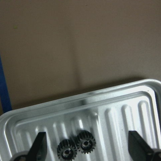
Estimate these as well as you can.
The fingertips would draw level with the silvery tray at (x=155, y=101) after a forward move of 2.7 cm.
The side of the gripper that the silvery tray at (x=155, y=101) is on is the right.
